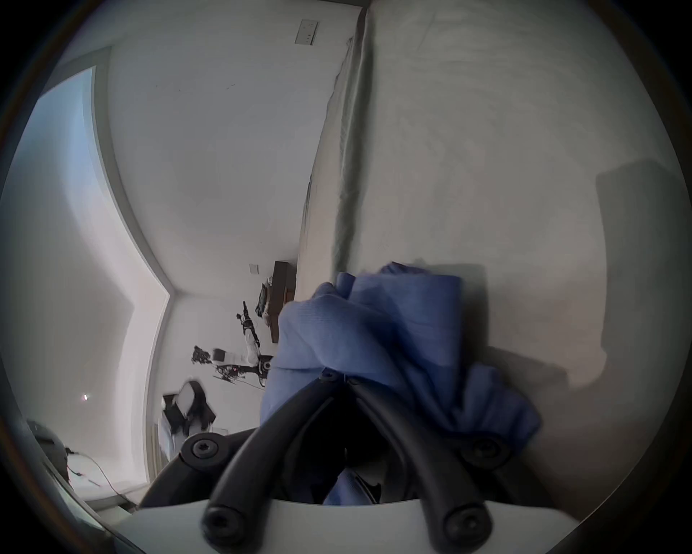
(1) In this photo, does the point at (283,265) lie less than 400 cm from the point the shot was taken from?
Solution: yes
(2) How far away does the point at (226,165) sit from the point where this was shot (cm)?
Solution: 117.2 cm
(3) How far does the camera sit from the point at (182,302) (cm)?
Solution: 235.7 cm
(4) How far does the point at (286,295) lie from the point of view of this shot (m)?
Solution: 1.910 m
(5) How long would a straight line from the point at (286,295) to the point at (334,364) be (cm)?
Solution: 191.0 cm
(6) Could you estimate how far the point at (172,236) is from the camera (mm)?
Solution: 1594 mm
